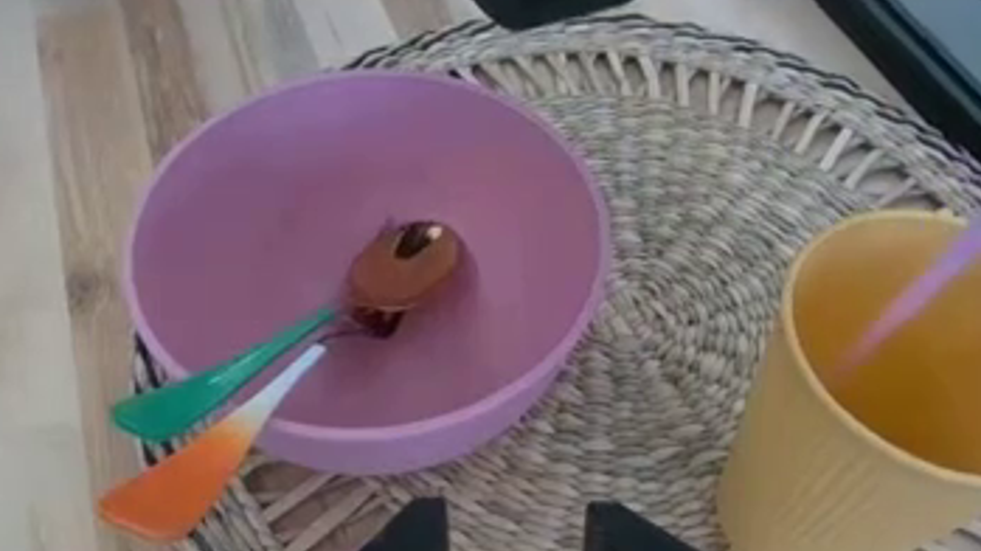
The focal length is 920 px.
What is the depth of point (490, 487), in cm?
31.2
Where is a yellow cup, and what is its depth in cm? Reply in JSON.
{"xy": [976, 414], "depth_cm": 25.4}
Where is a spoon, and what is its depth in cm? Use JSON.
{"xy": [403, 265], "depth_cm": 33.5}
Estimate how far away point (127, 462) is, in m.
0.32
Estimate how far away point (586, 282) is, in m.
0.28
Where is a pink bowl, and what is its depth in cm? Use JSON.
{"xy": [352, 153], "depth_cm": 33.7}
